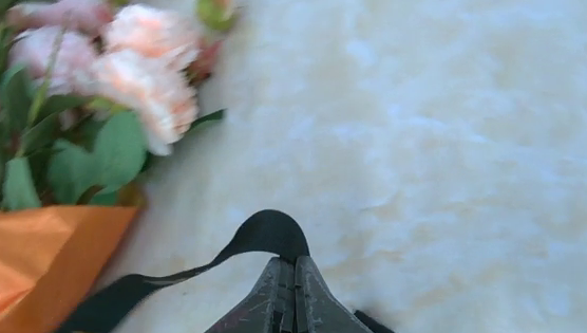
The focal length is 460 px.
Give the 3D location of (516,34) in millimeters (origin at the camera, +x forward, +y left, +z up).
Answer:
(281, -137, 80)

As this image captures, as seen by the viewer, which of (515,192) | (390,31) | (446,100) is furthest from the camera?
(390,31)

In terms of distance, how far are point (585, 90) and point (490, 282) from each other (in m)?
0.12

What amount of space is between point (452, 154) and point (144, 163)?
188mm

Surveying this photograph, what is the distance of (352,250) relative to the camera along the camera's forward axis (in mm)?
264

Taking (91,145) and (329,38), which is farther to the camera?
(329,38)

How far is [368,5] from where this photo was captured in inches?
12.52

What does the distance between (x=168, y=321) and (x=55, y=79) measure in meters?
0.16

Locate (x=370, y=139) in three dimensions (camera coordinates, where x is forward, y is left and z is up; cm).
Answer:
(28.5, -4.8, 1.7)

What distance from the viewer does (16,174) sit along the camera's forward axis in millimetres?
245

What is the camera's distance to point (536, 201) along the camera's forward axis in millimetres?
244

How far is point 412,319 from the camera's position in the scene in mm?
242

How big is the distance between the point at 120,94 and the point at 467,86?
20.5cm

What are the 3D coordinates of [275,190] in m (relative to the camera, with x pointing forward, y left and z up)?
(0.291, 0.011, -0.016)

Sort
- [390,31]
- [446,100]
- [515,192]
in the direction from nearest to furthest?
[515,192] < [446,100] < [390,31]

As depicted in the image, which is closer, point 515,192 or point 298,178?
point 515,192

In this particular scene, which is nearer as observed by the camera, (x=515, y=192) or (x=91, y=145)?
(x=515, y=192)

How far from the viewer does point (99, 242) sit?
10.36 inches

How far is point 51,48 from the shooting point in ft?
0.93

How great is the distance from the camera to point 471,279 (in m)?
0.24

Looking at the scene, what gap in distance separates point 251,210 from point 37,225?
119 millimetres

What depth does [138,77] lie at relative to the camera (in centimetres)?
26.3

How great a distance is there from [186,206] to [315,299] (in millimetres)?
219
